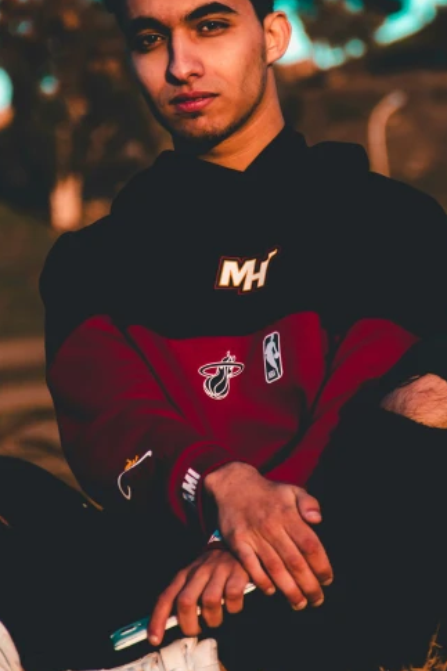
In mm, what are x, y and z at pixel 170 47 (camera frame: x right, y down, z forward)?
(-124, -684, 2634)

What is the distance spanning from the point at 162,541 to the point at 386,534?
55 cm

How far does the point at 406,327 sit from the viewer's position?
94.4 inches

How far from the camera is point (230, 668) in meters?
2.21

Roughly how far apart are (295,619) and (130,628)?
316 millimetres

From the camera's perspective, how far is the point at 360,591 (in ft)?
6.93

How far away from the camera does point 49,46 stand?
563 centimetres

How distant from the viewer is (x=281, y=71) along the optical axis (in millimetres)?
59047

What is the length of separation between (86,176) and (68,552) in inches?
1367

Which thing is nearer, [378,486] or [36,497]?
[378,486]

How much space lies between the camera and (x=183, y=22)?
2.62 m

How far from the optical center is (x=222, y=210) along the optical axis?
261 cm

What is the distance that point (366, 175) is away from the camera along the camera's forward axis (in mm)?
2579

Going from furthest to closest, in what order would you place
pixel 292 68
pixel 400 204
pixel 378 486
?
1. pixel 292 68
2. pixel 400 204
3. pixel 378 486

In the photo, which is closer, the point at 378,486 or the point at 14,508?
the point at 378,486

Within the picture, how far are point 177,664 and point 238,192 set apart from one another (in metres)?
1.07

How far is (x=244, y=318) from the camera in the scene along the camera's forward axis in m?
2.51

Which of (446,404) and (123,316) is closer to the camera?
(446,404)

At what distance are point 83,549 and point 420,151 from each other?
42.4 m

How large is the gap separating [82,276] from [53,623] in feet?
2.57

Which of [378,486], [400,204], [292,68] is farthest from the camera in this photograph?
[292,68]

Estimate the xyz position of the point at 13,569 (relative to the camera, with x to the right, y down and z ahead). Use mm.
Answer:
(-452, 501, 2437)

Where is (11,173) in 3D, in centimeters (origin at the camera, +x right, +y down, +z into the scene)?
(-732, -559, 3834)
